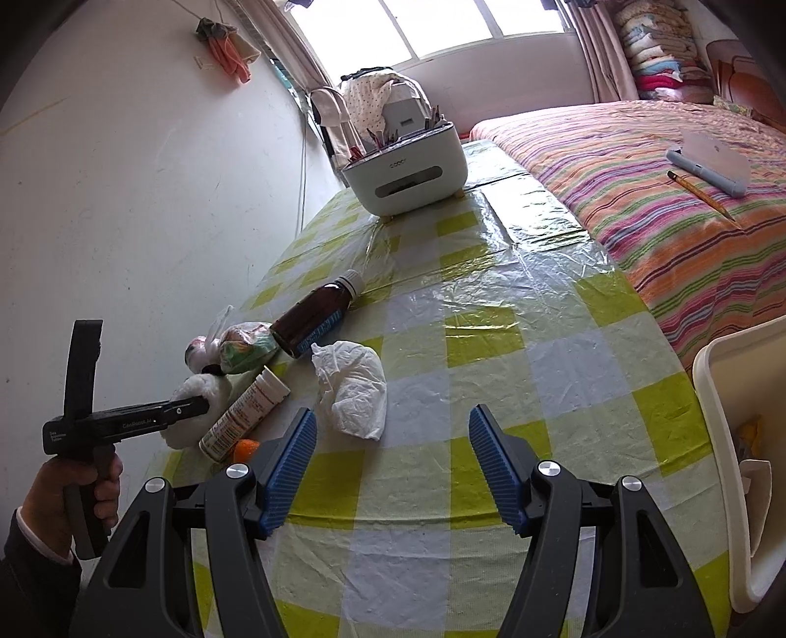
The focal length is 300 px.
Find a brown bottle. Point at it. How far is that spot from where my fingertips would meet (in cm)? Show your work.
Where the fingertips would meet: at (396, 417), depth ≈ 12.9 cm
Brown bottle: at (312, 317), depth ≈ 29.4 cm
Forward = object depth - fingertip depth = 29.4 - 12.9 = 16.5 cm
Right of the fingertips ≈ -8.2 cm
Down from the fingertips ≈ -5.3 cm
Total distance = √(forward² + right² + down²) = √(16.5² + (-8.2)² + (-5.3)²) = 19.2 cm
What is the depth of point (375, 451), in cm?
18.7
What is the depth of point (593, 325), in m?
0.179
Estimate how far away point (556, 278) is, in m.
0.230
